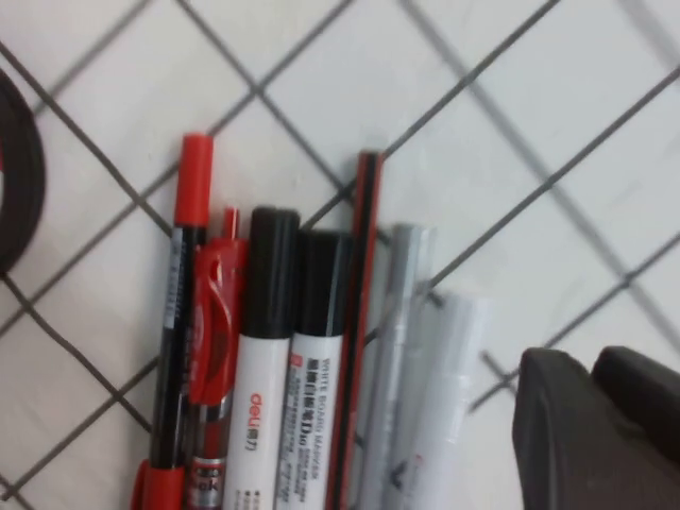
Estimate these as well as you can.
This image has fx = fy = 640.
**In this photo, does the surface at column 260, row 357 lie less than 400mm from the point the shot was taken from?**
yes

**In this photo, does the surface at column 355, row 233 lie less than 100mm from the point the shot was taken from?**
no

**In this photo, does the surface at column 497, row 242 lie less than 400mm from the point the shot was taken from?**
yes

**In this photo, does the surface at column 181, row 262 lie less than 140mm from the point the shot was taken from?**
no

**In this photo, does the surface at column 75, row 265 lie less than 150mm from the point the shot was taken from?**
no

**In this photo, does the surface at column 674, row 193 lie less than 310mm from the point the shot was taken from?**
yes

